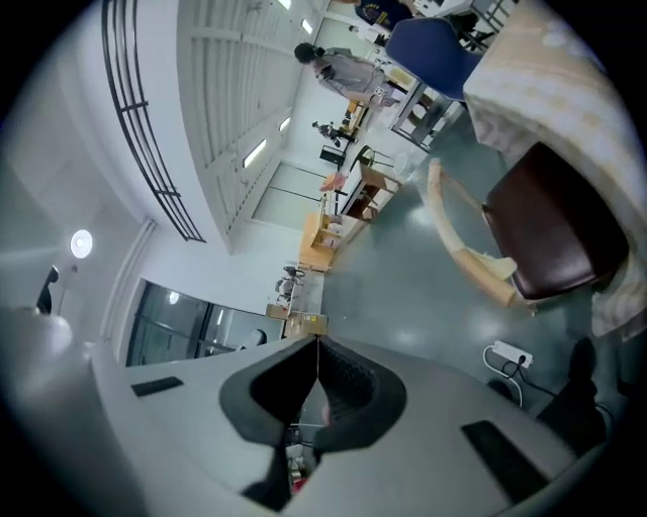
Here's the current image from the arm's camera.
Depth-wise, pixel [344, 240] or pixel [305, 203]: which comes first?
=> Pixel [344, 240]
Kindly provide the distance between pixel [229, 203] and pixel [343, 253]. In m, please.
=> 2.80 m
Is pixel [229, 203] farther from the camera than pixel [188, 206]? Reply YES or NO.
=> YES
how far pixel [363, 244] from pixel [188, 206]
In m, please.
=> 2.82 m
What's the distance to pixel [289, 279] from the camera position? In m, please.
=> 2.93 m
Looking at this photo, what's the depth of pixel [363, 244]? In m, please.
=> 2.14 m
